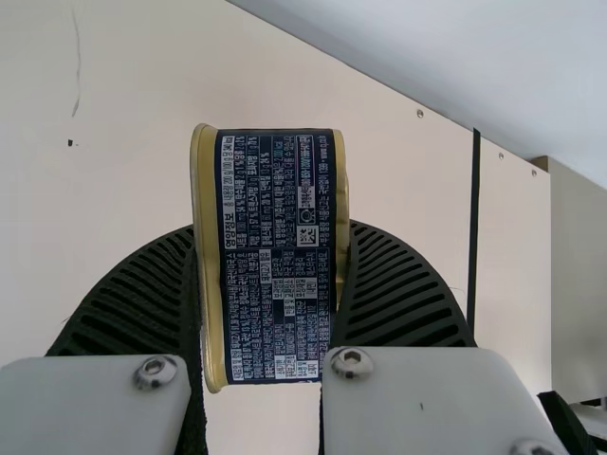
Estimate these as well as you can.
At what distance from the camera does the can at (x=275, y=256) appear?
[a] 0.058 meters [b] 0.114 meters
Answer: [b] 0.114 meters
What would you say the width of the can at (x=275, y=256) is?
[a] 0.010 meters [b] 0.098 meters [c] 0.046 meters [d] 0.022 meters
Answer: [c] 0.046 meters
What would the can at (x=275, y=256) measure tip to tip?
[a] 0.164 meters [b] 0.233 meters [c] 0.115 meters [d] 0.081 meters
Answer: [d] 0.081 meters
